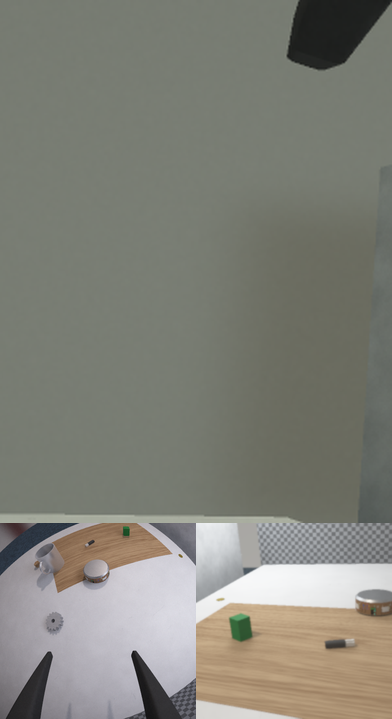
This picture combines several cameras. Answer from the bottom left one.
The segment joining the mug at column 50, row 559 and the block at column 126, row 530 has a length of 35.4 centimetres.
A straight line from the cylinder at column 36, row 564 to the gear at column 57, row 622 would be 32.2 centimetres long.
The estimated distance from the spot at pixel column 30, row 639 to the can at column 96, row 571 is 32.6 centimetres.
The depth of the plug at column 89, row 543 is 38.6 centimetres.
In terms of distance to the camera, between the cylinder at column 36, row 564 and the gear at column 57, row 622 the larger belongs to the cylinder.
Seen from the camera, the block at column 126, row 530 lies at a depth of 35.7 centimetres.
The spot at pixel column 46, row 687 appears at a camera distance of 28.7 centimetres.
Relative to the spot at pixel column 131, row 613, the spot at pixel column 96, row 530 is further back by 12.2 centimetres.
